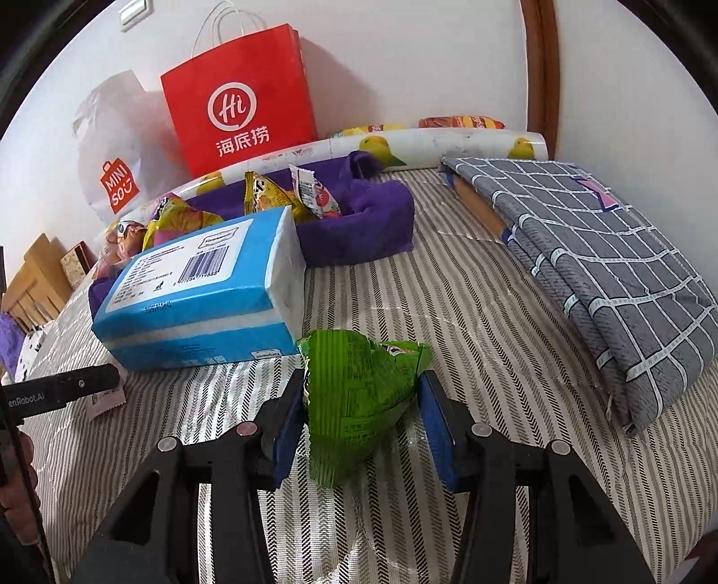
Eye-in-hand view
Question: how far is it the point at x=151, y=326 to the point at x=324, y=224
(Unit: cm)
Answer: 13.8 centimeters.

Question: the depth at the point at x=451, y=170 in cm?
Answer: 28.9 centimeters.

Question: closer one? the point at x=151, y=326 / the point at x=372, y=142
Answer: The point at x=151, y=326.

Question: please estimate depth for the point at x=204, y=314
(Unit: cm)
Answer: 12.7 centimeters.

Question: how far is the point at x=451, y=170 from the point at x=372, y=142 in real life
(Unit: cm)
Answer: 12.3 centimeters.

Question: Depth to the point at x=579, y=376, please. (Unit: cm)
Answer: 11.7 centimeters.

Question: How far away from the viewer does the point at x=324, y=224 sit in cm?
Answer: 19.4 centimeters.

Question: Work out how far the point at x=245, y=258 is from the camera's viewpoint. (Unit: cm)
Answer: 13.4 centimeters.

